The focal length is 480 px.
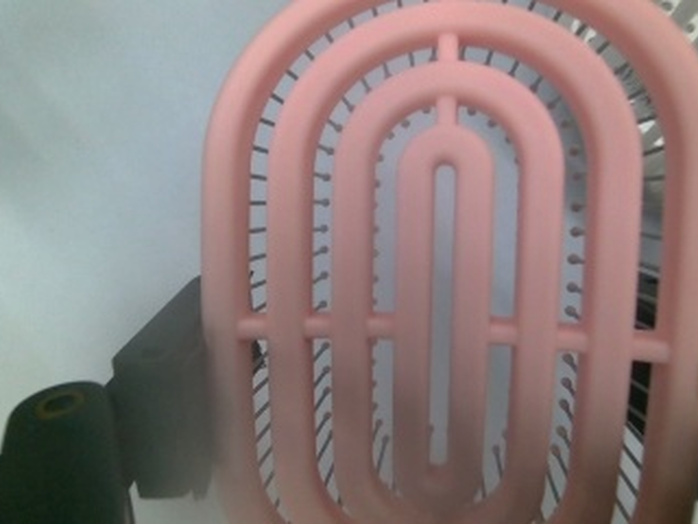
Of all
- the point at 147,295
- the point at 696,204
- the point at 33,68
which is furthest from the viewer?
the point at 33,68

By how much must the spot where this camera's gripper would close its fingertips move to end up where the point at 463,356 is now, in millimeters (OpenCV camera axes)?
(0, 7, -47)

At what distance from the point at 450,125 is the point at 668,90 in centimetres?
3.1

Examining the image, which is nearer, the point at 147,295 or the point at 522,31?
the point at 522,31

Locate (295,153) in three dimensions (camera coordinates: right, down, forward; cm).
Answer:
(-0.7, -1.5, 6.8)

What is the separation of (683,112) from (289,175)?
0.183 feet

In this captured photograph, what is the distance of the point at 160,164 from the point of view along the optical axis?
8.25 inches

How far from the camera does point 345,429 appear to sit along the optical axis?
2.75 inches

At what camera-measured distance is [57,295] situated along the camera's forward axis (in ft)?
0.694

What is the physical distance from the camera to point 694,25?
0.101 metres

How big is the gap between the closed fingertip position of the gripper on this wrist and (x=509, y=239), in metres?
0.082

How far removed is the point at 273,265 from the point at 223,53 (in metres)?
0.175

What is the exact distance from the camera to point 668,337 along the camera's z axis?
0.204 ft

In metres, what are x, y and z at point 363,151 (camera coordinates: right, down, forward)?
(0.002, -0.016, 0.068)

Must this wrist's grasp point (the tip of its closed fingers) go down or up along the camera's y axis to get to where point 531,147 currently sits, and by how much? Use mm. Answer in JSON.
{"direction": "up", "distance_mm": 22}

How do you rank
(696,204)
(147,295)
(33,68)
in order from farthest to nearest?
(33,68) → (147,295) → (696,204)

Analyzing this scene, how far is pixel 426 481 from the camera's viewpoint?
68 millimetres

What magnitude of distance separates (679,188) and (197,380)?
0.075m

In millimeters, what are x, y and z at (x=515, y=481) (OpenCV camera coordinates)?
(23, 31, 65)

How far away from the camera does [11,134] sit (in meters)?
0.225

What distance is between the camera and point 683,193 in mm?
62

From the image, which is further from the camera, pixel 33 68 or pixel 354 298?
pixel 33 68

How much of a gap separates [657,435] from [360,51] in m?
0.069

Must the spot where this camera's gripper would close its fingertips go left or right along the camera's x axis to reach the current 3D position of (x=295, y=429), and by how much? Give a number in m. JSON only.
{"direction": "left", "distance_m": 0.023}

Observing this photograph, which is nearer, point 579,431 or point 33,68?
point 579,431

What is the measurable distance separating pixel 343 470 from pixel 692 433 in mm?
49

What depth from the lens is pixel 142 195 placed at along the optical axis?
0.687 ft
